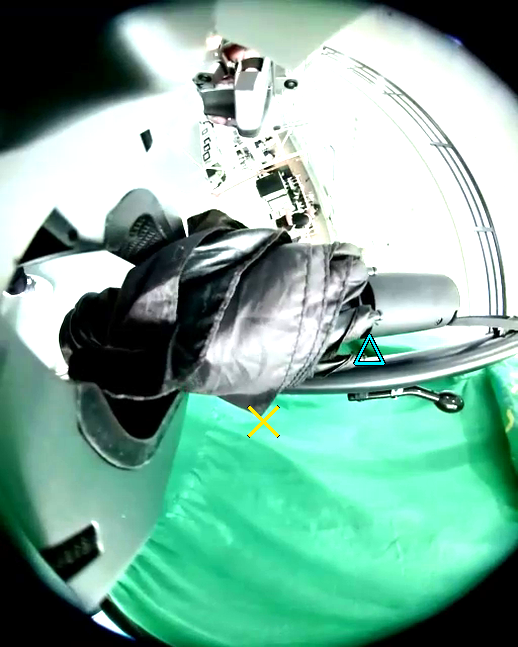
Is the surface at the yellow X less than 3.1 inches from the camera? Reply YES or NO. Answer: NO
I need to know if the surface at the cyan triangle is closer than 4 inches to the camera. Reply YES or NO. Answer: NO
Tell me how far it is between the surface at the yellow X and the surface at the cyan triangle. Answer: 8.2 inches
